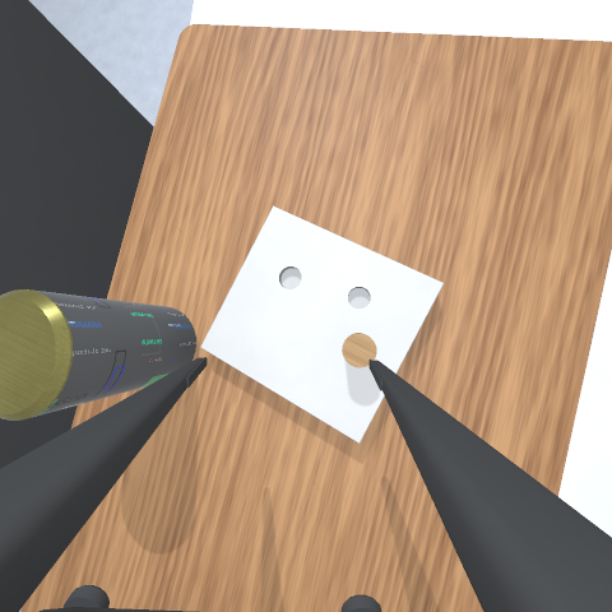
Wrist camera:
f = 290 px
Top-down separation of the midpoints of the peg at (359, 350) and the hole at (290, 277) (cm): 7.4 cm
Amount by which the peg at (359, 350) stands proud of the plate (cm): 2.6 cm
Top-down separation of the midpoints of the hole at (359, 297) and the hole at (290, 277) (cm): 5.5 cm
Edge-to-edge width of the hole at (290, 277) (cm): 1.8 cm
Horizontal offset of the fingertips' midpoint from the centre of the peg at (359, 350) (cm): 3.7 cm
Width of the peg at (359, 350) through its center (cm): 2.2 cm
